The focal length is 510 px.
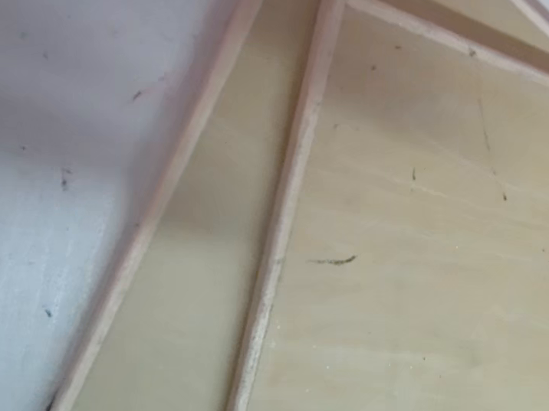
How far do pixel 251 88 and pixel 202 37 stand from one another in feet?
0.047

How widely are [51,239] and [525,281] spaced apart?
0.416 ft

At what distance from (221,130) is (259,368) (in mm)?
59

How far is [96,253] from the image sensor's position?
140 mm

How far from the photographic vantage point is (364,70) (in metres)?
0.122

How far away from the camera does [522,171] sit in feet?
0.444

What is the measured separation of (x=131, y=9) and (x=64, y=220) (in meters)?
0.047

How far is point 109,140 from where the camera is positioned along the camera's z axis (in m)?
0.132

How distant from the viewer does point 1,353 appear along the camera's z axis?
14.5 cm

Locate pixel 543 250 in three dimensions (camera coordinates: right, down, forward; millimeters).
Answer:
(83, 13, 146)

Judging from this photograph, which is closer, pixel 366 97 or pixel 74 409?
pixel 366 97

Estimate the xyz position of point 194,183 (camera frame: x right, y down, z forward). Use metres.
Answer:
(-0.017, -0.005, 0.138)

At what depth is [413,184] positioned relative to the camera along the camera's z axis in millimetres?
132

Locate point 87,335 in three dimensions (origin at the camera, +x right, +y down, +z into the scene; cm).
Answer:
(-4.3, 3.0, 14.6)

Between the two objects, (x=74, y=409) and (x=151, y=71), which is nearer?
(x=151, y=71)

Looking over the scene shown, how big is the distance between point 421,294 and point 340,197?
0.038 metres

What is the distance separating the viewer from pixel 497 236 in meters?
0.141

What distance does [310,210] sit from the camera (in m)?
0.131

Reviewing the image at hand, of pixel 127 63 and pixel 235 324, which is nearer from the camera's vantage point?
pixel 127 63

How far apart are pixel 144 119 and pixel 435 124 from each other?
0.068 meters

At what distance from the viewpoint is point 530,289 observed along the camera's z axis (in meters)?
0.150
